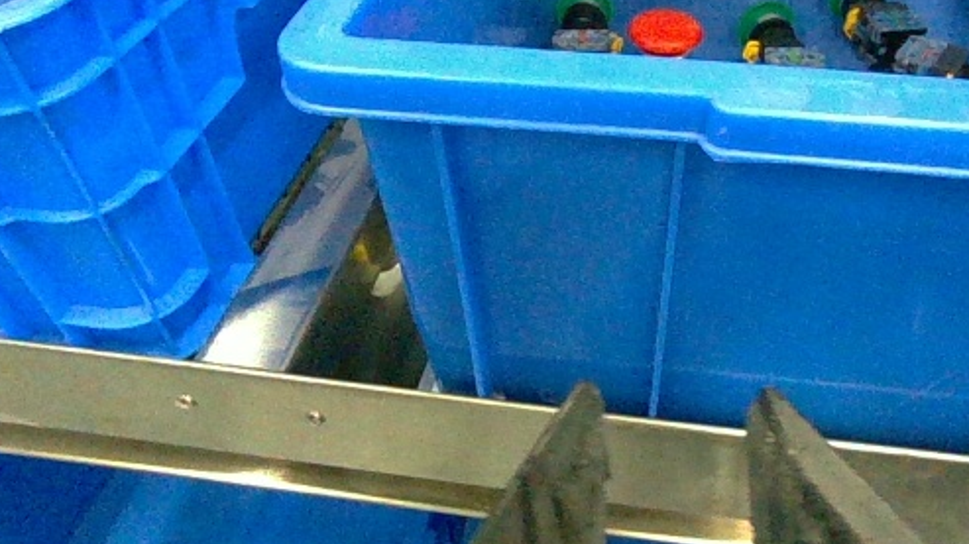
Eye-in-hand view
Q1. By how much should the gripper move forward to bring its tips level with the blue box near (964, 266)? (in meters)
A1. Estimated 0.113 meters.

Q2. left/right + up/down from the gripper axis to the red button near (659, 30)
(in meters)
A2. Move 0.031 meters to the right and 0.068 meters down.

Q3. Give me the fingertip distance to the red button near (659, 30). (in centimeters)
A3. About 43.5 centimeters straight-line.

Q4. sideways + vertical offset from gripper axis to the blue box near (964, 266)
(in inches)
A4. The in-plane displacement from the gripper axis to the blue box near (964, 266) amounts to 3.8 inches to the right and 2.0 inches down.

